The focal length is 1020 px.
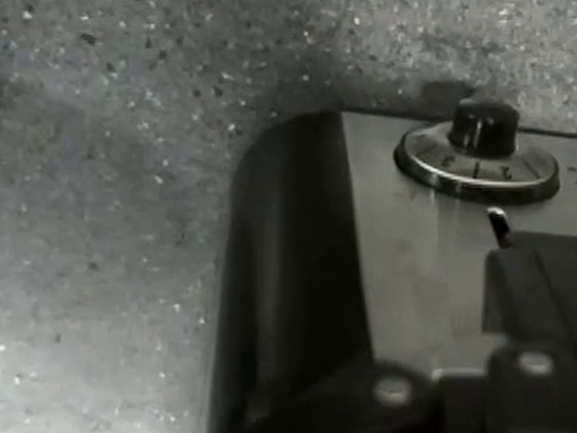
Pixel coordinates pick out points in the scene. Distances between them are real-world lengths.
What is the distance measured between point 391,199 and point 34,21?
0.137 m

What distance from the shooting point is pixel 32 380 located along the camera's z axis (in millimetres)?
401

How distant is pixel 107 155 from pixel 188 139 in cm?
2.8

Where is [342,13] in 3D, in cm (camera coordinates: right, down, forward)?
(1.8, -6.6, 33.2)

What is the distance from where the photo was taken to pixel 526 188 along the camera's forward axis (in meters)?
0.284

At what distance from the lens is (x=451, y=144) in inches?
11.75

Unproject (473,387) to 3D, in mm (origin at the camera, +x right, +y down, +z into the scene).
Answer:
(24, 22, 131)

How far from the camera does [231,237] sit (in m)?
0.303

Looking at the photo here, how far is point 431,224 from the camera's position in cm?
26.6

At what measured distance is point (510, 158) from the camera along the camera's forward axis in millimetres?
296

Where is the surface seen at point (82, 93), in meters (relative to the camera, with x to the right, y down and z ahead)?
(-0.068, -0.041, 0.344)

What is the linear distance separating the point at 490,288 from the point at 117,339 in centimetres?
25.5

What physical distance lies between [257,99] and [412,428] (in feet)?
0.786

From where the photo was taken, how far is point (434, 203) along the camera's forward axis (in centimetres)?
27.6

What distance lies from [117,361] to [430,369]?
21.3 cm

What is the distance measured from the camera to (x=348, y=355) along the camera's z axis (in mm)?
216

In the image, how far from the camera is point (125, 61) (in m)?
0.339
